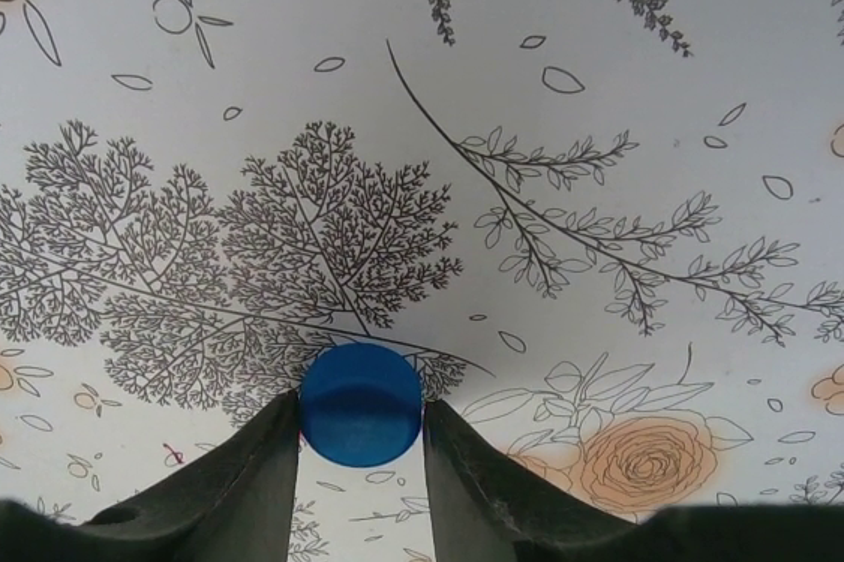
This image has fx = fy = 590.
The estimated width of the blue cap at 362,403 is twenty-nine millimetres.
